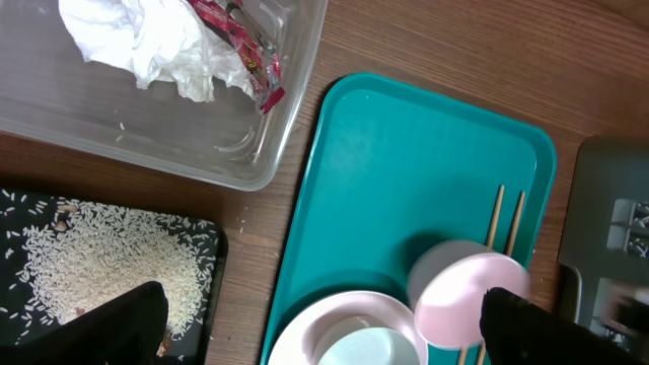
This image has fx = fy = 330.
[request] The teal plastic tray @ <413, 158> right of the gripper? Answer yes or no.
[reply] Yes.
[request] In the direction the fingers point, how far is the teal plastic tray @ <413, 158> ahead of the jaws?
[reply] 0.28 meters.
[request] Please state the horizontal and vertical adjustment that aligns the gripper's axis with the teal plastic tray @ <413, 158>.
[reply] Right: 0.10 meters, then down: 0.07 meters.
